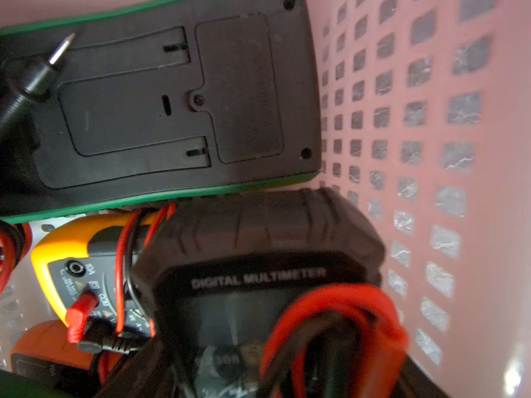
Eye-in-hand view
Your fingertips get to the basket at (439,138) if you move the hand 4.3 cm to the right, 7.4 cm up and 0.5 cm back.
In this camera frame, the fingers aim at the green-backed multimeter at (162,103) once they move up.
The fingertips would come level with the yellow multimeter at (59,251) after a forward move of 1.7 cm.
To bring the jaws onto the yellow multimeter at (59,251) vertically in the wrist view, the gripper should travel 2.1 cm up.
The forward distance from the fingertips along the gripper's pointing direction to the green-backed multimeter at (162,103) is 4.3 cm.
